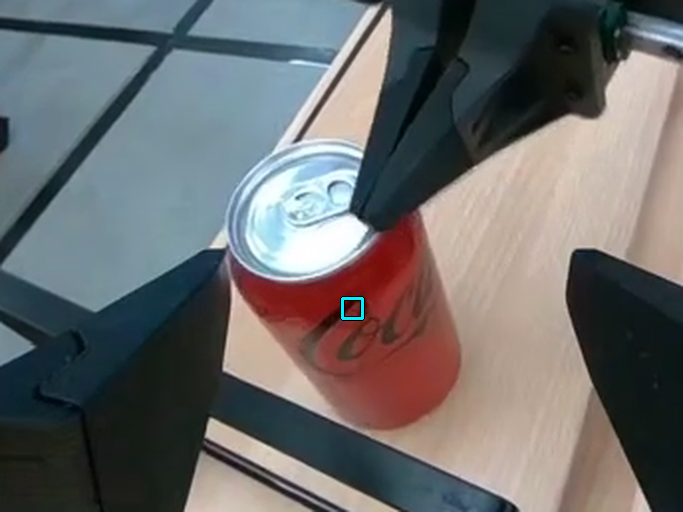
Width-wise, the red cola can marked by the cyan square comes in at 61 millimeters.
